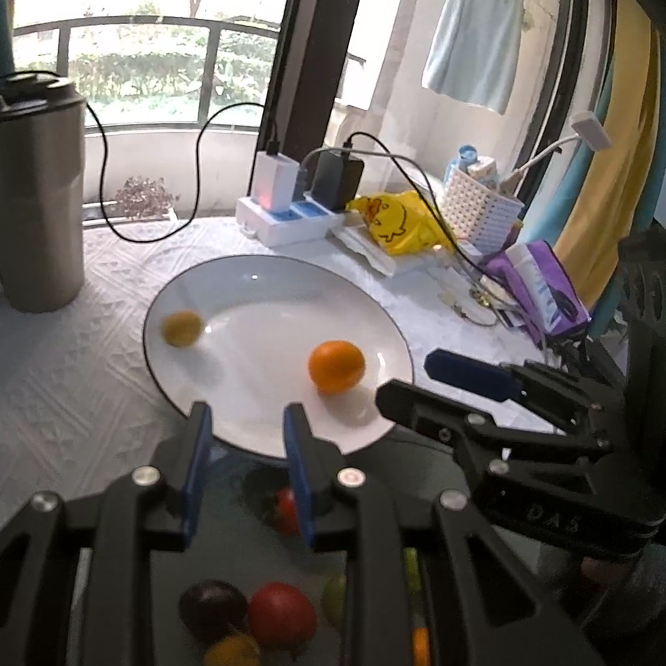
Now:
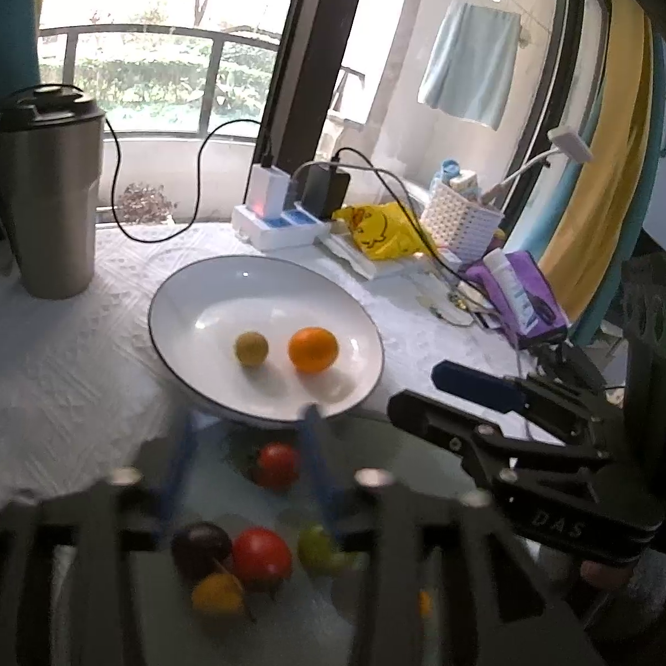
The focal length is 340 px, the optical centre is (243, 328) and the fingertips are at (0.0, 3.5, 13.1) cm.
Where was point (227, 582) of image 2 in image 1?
[243, 646]
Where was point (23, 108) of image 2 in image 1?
out of view
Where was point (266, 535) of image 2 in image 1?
[286, 590]
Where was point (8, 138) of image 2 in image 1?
out of view
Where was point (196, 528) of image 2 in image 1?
[206, 588]
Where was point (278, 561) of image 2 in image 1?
[300, 618]
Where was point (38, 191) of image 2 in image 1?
[13, 192]
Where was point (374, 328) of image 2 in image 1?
[399, 335]
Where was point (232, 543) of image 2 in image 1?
[248, 602]
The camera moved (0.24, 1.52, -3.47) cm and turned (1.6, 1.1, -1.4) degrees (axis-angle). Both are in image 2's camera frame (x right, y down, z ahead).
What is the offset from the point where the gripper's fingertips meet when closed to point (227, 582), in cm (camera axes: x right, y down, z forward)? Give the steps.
Same point in image 1: (243, 646)
Lens distortion: too large to triangulate
Depth ≈ 12.2 cm
Right of the camera ≈ -0.7 cm
Down from the camera ≈ 11.4 cm
Offset = (right, down, depth) - fingertips = (-0.7, 11.4, 12.2) - (0.0, 3.5, 13.1) = (-0.7, 7.9, -0.9) cm
If I closed now, would that point be between the fingertips? no
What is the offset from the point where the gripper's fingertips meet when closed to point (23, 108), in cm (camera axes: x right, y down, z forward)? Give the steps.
Same point in image 1: out of view, so can't triangulate
Depth ≈ 15.6 cm
Right of the camera ≈ -14.8 cm
Down from the camera ≈ -14.8 cm
Offset = (right, down, depth) - fingertips = (-14.8, -14.8, 15.6) - (0.0, 3.5, 13.1) = (-14.8, -18.3, 2.5) cm
If I closed now, would that point be between the fingertips? no
